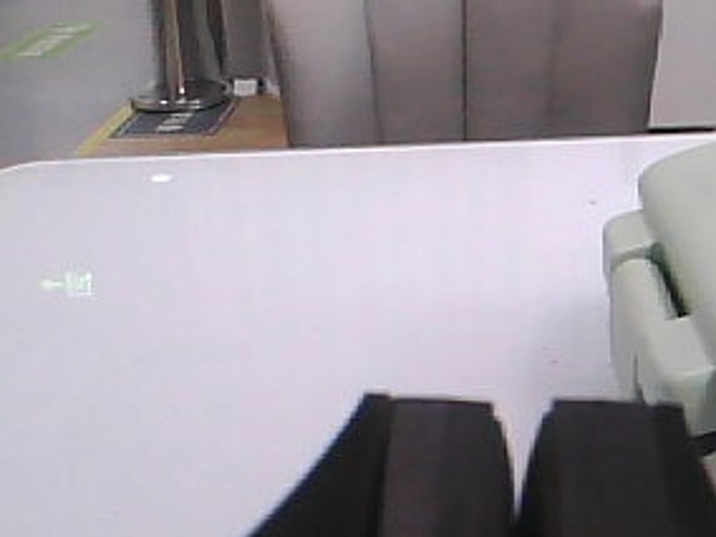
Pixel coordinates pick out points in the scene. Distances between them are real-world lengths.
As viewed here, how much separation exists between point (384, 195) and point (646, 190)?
1.034 ft

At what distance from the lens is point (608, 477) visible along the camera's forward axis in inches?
3.90

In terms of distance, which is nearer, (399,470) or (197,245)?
(399,470)

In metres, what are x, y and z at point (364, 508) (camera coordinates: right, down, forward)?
(0.001, 0.018, 0.096)

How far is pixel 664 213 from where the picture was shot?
1.620 feet

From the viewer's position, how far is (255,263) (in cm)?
72.9

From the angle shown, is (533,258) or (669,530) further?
(533,258)

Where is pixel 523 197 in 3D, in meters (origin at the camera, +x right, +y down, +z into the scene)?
(0.108, -0.046, 0.804)

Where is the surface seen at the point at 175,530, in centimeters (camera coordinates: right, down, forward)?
(-6.7, 9.8, 48.6)

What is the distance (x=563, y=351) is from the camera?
1.955ft

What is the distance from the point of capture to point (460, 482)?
0.331 ft

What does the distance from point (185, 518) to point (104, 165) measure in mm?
485

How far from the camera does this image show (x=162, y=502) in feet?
1.65

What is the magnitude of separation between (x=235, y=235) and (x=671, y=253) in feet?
1.20

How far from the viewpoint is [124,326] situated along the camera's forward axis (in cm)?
66.6

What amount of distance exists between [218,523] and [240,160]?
474 millimetres

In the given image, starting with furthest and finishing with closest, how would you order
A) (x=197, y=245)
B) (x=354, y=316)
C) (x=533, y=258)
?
1. (x=197, y=245)
2. (x=533, y=258)
3. (x=354, y=316)

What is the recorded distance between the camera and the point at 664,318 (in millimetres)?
428

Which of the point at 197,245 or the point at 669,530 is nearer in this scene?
the point at 669,530

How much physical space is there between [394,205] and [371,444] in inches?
27.74

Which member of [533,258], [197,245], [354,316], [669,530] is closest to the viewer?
[669,530]

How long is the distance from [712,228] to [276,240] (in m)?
0.36

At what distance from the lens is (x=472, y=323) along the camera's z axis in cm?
63.2
